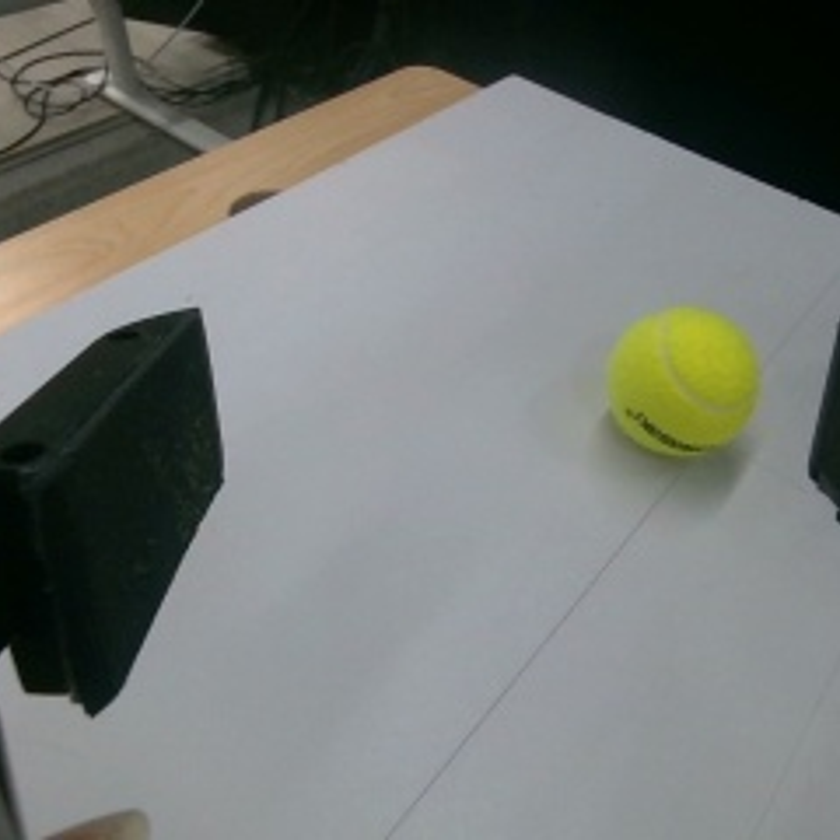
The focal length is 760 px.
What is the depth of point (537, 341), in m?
0.41
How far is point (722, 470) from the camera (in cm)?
35.5
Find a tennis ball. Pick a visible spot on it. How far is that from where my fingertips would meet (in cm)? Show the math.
Where the fingertips would meet: pixel (501, 386), depth ≈ 10.8 cm
Tennis ball: pixel (684, 362), depth ≈ 31.4 cm
Ahead = object depth - fingertip depth = 31.4 - 10.8 = 20.6 cm
Right of the fingertips ≈ 8.5 cm
Down from the fingertips ≈ -1.9 cm
Straight-line distance = √(ahead² + right² + down²) = √(20.6² + 8.5² + (-1.9)²) = 22.4 cm
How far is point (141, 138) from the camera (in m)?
1.80
